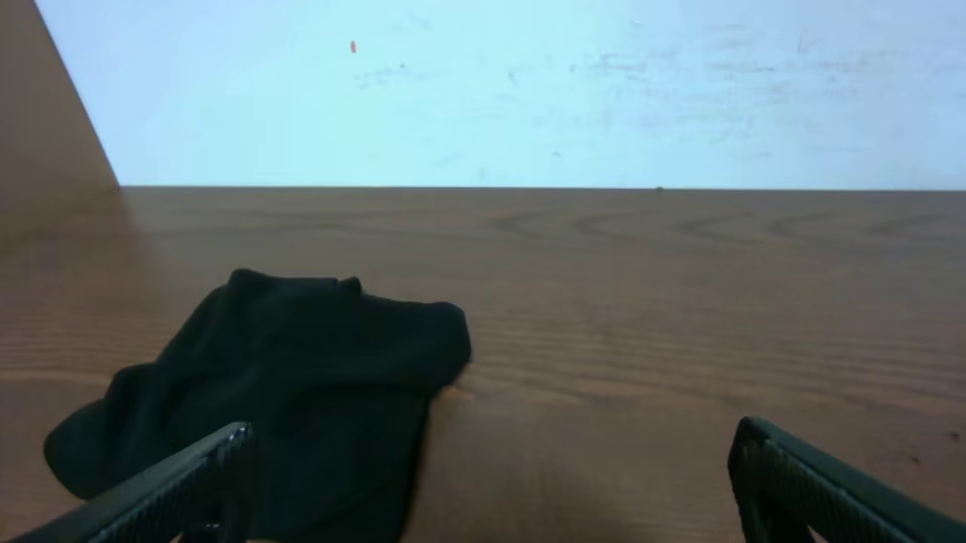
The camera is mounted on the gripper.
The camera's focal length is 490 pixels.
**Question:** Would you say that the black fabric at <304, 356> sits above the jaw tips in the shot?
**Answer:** yes

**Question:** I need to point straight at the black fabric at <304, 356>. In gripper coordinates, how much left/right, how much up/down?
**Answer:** left by 4.2 in, down by 3.9 in

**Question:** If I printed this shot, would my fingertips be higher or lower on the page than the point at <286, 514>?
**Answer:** higher

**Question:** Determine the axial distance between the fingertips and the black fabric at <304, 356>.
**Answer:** about 6.6 in

